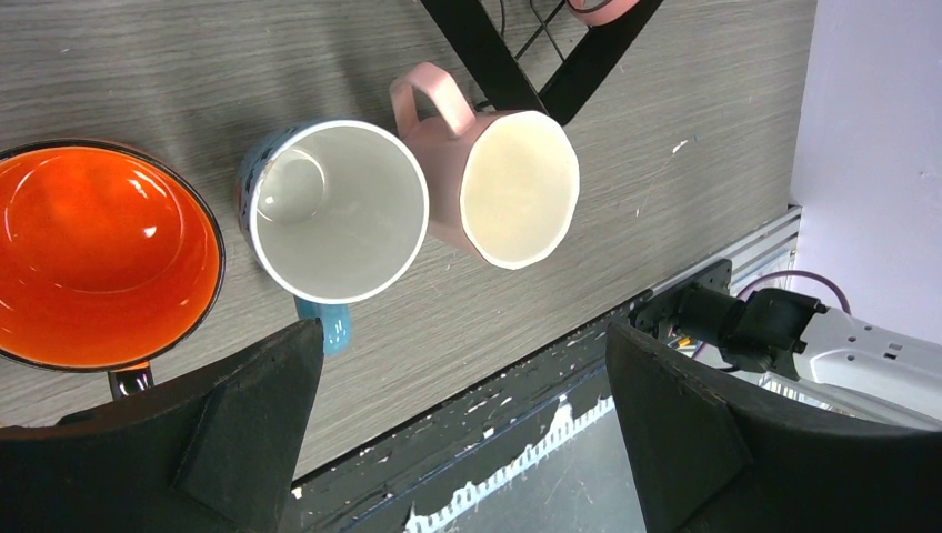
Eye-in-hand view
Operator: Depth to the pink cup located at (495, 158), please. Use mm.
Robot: 265 mm.
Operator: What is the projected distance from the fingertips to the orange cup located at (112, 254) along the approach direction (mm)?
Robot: 80 mm.
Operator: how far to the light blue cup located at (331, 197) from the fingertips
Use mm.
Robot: 178 mm.
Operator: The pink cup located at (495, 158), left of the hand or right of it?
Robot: Right.
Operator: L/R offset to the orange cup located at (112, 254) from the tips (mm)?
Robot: 181 mm left.
